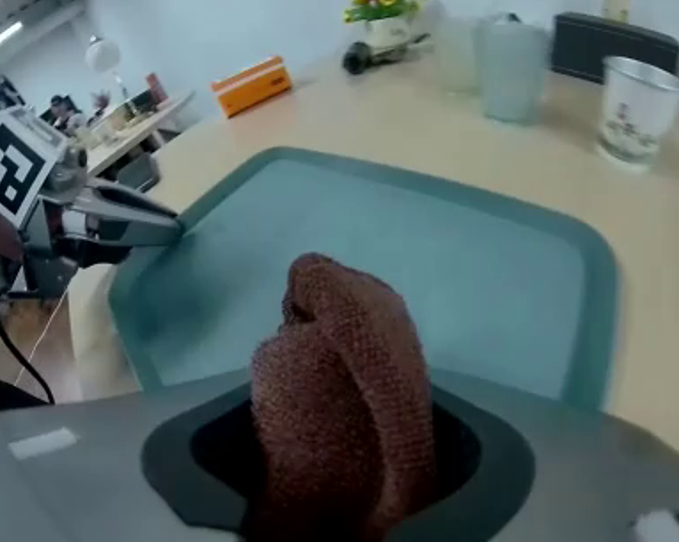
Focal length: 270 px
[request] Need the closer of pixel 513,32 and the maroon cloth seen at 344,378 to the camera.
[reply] maroon cloth seen at 344,378
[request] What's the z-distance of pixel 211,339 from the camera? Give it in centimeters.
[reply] 17.3
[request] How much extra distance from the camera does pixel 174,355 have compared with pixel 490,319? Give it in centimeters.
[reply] 3.6
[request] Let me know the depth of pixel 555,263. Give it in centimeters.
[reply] 13.9
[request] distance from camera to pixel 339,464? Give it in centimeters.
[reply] 7.3
